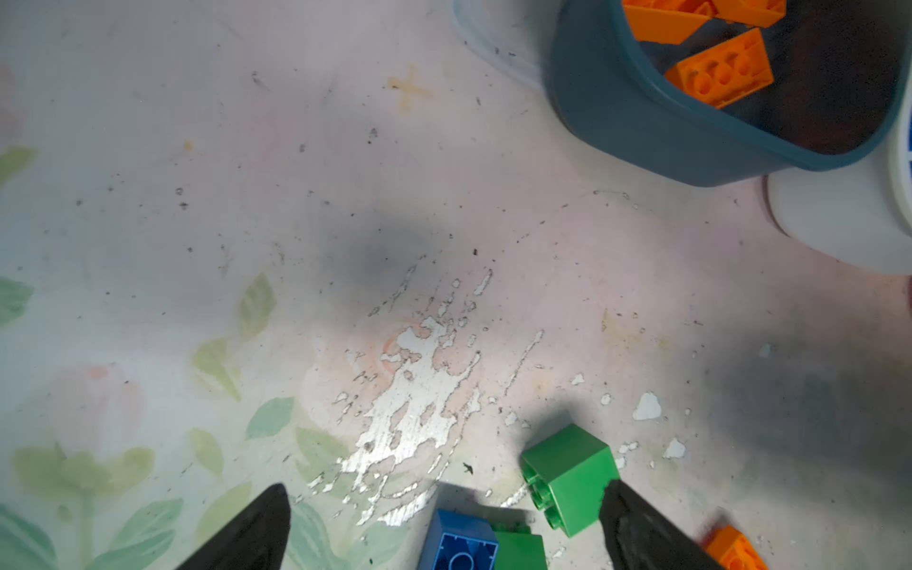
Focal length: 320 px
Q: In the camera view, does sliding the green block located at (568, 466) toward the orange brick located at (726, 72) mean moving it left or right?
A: Right
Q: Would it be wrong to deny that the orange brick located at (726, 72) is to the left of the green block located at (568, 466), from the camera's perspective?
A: No
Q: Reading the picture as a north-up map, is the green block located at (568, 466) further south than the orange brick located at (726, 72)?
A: Yes
